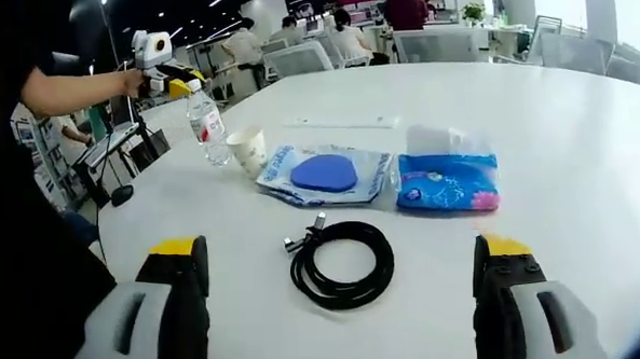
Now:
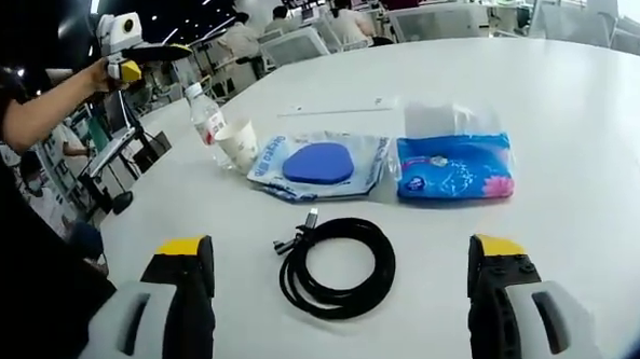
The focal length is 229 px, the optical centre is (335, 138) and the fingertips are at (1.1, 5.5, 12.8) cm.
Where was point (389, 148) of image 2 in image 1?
[390, 163]
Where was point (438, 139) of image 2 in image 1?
[435, 157]
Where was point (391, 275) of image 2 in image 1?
[390, 272]
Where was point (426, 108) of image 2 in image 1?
[427, 130]
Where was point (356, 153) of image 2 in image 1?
[360, 166]
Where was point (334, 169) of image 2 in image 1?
[339, 179]
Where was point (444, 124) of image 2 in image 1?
[440, 144]
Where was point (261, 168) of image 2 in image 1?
[270, 174]
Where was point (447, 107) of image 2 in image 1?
[444, 130]
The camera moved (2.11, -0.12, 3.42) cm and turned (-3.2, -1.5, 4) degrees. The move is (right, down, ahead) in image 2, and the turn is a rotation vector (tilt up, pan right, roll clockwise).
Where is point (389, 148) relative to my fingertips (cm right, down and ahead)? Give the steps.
In image 1: (390, 163)
Lens distortion: small
With the camera's turn undone = (390, 163) rotated by (3.2, 1.5, -4) degrees = (397, 146)
Parallax in x = 397 - 389 = 8 px, too small to triangulate
Estimated depth ≈ 31.5 cm
Right of the camera = (x - centre x) × depth / focal length = (389 - 335) × 31.5 / 229 = 7.4 cm
Down from the camera = (y - centre y) × depth / focal length = (148 - 138) × 31.5 / 229 = 1.4 cm
From the fingertips = (right, down, depth) - fingertips = (7.4, 1.4, 31.5) - (1.1, 5.5, 12.8) = (6.3, -4.1, 18.7) cm
Between the fingers? no
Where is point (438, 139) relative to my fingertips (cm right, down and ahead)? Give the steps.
In image 1: (435, 157)
Lens distortion: small
With the camera's turn undone = (435, 157) rotated by (3.2, 1.5, -4) degrees = (443, 137)
Parallax in x = 443 - 438 = 5 px, too small to triangulate
Estimated depth ≈ 24.0 cm
Right of the camera ≈ 11.6 cm
Down from the camera ≈ 0.1 cm
From the fingertips = (right, down, depth) - fingertips = (11.6, 0.1, 24.0) - (1.1, 5.5, 12.8) = (10.5, -5.4, 11.2) cm
Between the fingers? no
